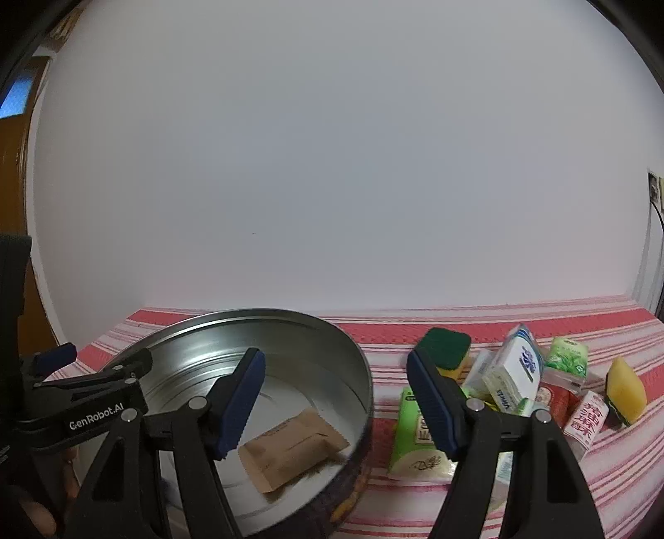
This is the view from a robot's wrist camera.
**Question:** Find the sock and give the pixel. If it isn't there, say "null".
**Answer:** null

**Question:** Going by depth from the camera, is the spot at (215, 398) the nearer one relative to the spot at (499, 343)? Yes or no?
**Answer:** Yes

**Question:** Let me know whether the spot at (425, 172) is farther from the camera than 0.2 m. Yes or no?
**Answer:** Yes

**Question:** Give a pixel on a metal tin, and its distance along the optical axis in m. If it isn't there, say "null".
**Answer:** (291, 317), 0.27 m

